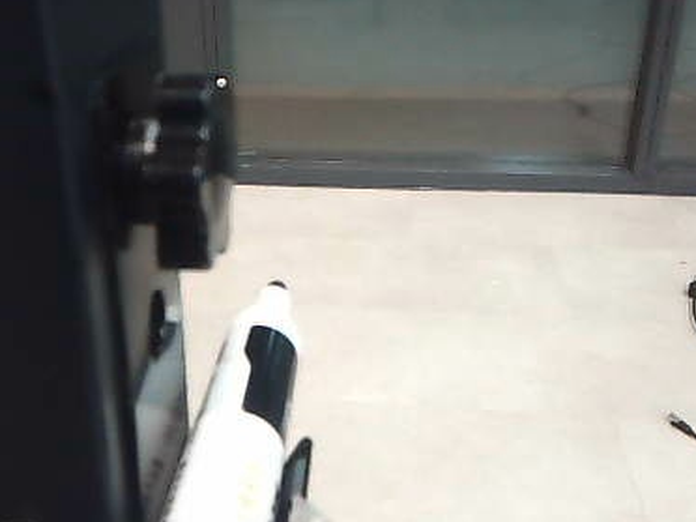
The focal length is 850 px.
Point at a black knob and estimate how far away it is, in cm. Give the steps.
Position in the image: (182, 150)
Endpoints: (179, 75), (179, 266)
Size in the image = 266 − 75 = 191 px
True size ≈ 2.1 cm
Distance from the camera = focal length × true size ÷ size in the image = 850 × 2.1 ÷ 191 = 9.3 cm
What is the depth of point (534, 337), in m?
1.60
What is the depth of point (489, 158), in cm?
216.5
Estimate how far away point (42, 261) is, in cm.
8.4
